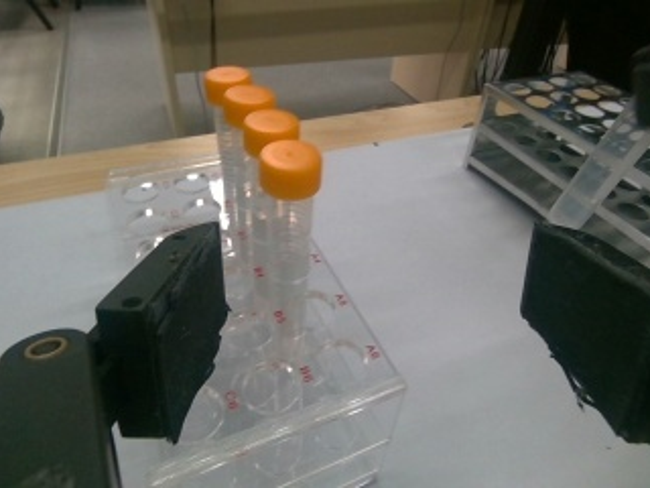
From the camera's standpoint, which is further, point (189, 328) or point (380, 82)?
point (380, 82)

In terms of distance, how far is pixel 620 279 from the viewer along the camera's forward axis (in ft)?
0.239

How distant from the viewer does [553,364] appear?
0.758ft

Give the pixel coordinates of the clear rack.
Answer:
(346, 344)

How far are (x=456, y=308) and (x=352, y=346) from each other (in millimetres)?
127

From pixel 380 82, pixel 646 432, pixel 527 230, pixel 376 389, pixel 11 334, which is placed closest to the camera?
pixel 646 432

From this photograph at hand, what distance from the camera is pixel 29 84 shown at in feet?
6.785

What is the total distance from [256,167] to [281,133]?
2.0 cm

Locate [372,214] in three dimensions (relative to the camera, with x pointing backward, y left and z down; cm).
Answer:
(-32.1, -3.5, -2.1)

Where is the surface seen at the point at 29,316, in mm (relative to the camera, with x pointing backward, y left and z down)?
(-237, 159, 39)

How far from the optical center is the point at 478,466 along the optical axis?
0.623 ft

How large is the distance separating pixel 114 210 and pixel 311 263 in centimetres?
9.3

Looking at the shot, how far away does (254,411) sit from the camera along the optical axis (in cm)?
13.0

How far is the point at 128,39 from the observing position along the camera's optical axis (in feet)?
8.627

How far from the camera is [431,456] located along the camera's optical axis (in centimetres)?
19.2

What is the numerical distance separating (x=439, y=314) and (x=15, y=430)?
228 mm

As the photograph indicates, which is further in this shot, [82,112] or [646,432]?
[82,112]

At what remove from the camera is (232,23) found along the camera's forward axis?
1341mm
